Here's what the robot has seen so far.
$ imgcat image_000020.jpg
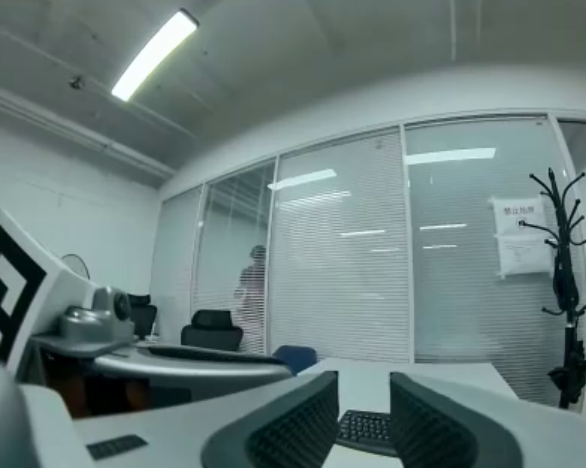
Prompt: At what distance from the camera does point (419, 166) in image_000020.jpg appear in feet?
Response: 4 feet

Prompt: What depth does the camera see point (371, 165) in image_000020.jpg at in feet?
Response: 5 feet

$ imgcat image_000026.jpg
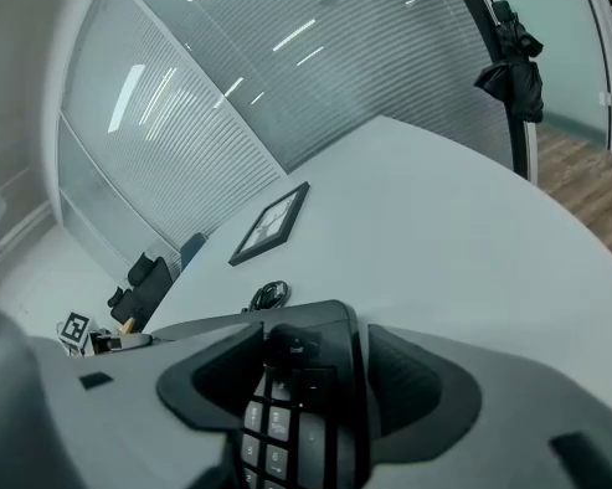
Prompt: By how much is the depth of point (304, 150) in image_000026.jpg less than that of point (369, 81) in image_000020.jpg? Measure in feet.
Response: 3 feet

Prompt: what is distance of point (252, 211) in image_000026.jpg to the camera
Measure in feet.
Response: 2 feet

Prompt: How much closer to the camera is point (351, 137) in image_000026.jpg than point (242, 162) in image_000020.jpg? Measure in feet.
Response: 6 feet

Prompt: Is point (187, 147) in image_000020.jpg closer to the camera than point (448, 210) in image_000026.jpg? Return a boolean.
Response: False

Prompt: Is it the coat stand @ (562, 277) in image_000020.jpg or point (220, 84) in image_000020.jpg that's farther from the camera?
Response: Point (220, 84) in image_000020.jpg

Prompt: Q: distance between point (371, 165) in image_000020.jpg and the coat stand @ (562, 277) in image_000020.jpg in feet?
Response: 4 feet

